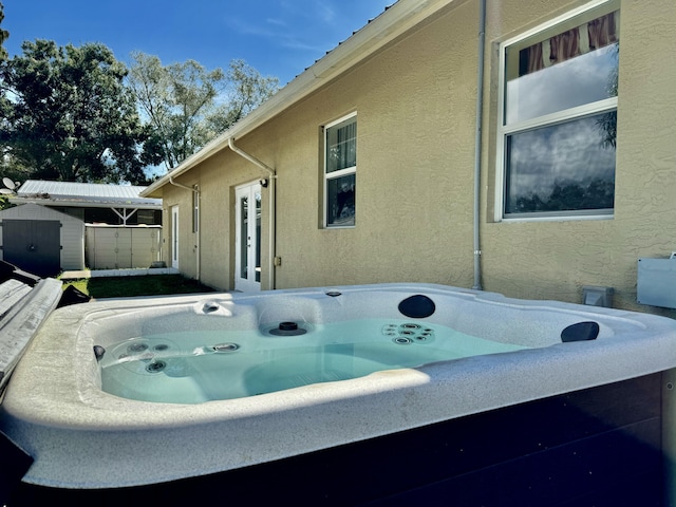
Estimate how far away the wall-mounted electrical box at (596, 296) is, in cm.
241.0
